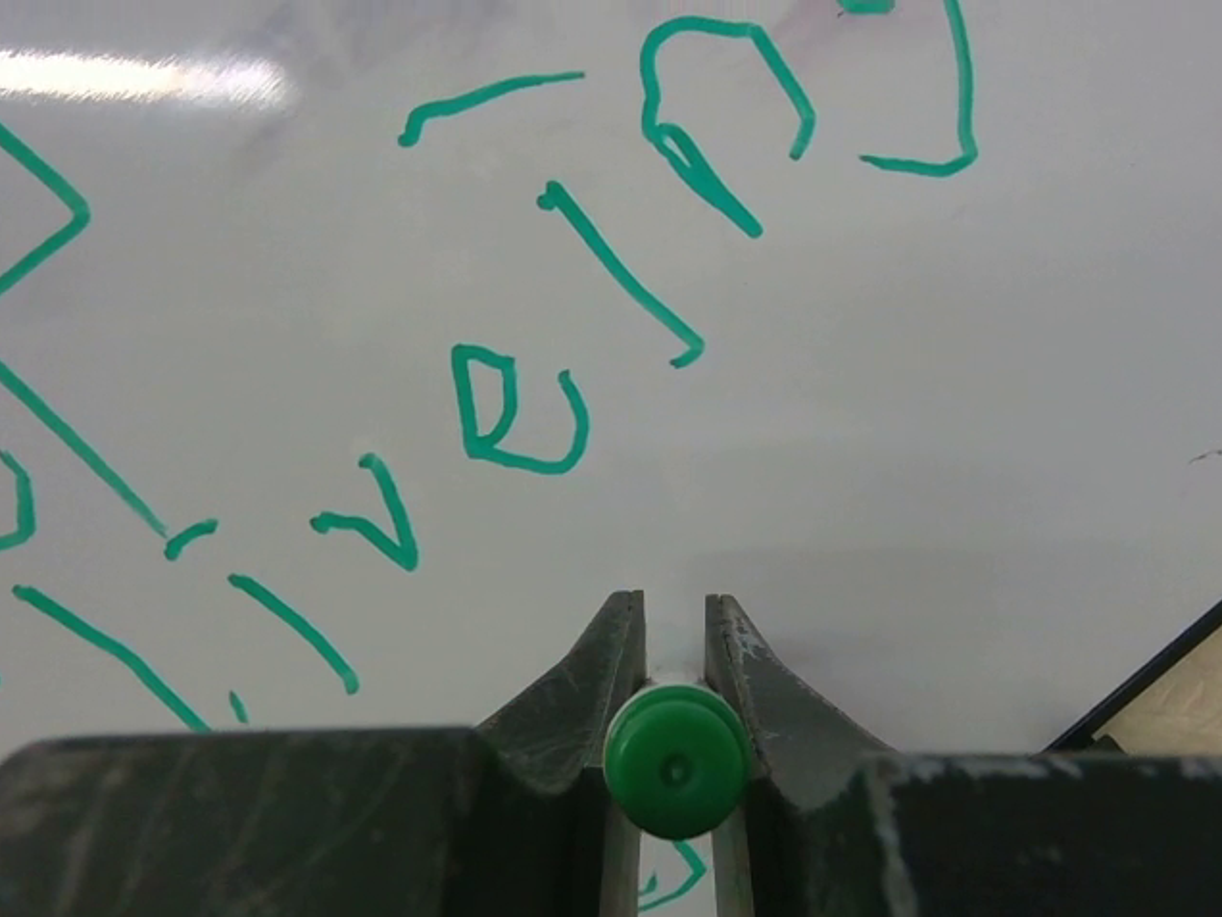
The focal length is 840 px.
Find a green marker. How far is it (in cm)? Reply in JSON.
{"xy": [677, 739], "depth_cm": 8.0}
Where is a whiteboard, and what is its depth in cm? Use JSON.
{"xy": [904, 322], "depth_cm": 15.8}
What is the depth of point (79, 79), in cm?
12.7
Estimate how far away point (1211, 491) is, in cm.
17.8
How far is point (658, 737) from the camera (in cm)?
8.0
